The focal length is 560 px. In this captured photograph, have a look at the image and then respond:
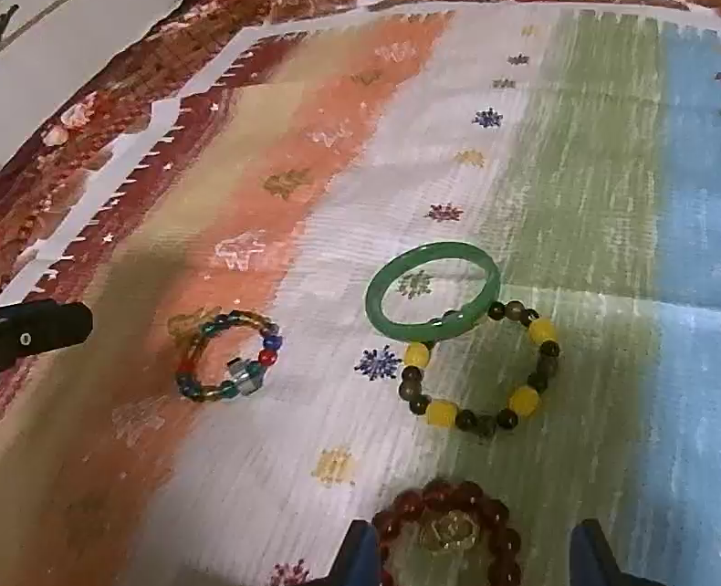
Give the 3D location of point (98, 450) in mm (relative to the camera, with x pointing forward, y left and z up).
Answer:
(299, 160, -84)

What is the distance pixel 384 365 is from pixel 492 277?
0.254 feet

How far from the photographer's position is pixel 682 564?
0.175 m

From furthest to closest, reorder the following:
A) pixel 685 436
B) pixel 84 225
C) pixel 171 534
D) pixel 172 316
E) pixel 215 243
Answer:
pixel 84 225
pixel 215 243
pixel 172 316
pixel 171 534
pixel 685 436

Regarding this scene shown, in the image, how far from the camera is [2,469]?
1.035ft

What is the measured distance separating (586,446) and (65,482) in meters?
0.291

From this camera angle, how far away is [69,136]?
0.659m

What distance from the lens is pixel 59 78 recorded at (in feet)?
2.613

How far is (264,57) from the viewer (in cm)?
63.7

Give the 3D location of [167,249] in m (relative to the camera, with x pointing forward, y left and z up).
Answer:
(0.417, 0.150, 0.038)

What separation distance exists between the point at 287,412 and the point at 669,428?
0.613ft

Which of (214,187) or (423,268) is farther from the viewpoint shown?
(214,187)

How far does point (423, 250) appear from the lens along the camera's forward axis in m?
0.334

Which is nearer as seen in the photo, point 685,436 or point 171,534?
point 685,436

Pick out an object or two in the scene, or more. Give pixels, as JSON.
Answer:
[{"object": "green bangle", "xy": [433, 291]}, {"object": "yellow-and-dark bead bracelet", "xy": [482, 373]}, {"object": "multicolour bracelet", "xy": [230, 353]}, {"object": "dark red bead bracelet", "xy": [450, 576]}]

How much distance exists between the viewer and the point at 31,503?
11.38 inches

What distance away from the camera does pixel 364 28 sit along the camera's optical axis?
0.612 m

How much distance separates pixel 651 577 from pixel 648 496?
3.6 centimetres
